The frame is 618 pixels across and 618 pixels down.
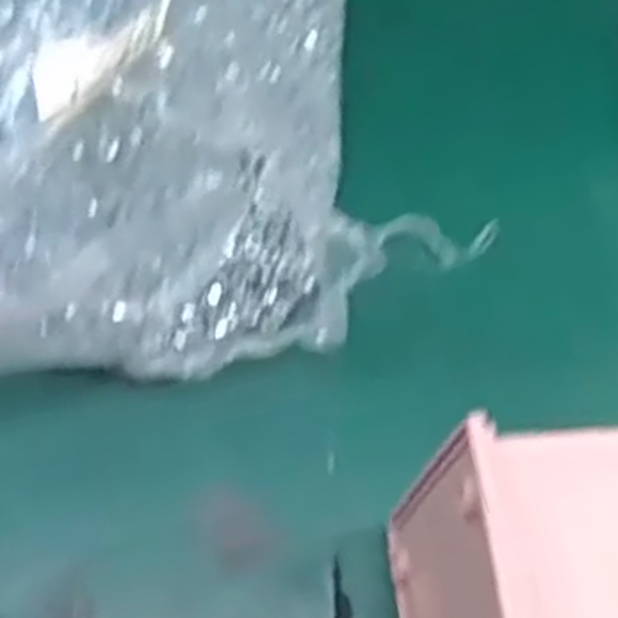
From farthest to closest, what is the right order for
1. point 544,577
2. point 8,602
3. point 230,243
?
point 230,243, point 8,602, point 544,577

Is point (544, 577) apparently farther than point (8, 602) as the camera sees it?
No

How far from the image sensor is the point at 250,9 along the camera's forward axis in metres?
0.409

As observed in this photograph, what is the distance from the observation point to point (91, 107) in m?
0.395

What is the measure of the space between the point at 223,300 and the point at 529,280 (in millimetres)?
115

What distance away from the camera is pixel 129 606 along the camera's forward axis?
14.35 inches

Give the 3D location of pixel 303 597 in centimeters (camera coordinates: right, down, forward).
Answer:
(-0.2, 9.0, 37.1)

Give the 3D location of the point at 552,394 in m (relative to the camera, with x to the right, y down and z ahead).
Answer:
(0.085, 0.030, 0.414)

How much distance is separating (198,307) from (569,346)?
134mm

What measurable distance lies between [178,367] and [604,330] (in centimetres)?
15.6

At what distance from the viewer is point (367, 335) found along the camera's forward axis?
1.373 feet

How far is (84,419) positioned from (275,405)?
2.57 inches

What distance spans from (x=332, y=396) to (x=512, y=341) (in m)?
0.069

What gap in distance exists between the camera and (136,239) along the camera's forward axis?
1.296 feet

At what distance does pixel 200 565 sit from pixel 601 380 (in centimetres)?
15.5

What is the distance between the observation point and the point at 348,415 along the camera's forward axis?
40.4 centimetres

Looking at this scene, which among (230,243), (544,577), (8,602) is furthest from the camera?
(230,243)

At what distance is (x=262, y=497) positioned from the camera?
384 millimetres

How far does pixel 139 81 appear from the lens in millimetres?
401

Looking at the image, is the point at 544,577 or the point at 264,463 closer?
the point at 544,577

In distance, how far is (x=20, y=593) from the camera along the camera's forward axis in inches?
14.33

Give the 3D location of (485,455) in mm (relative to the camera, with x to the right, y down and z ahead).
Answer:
(42, 35, 284)

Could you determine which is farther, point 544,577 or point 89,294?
point 89,294
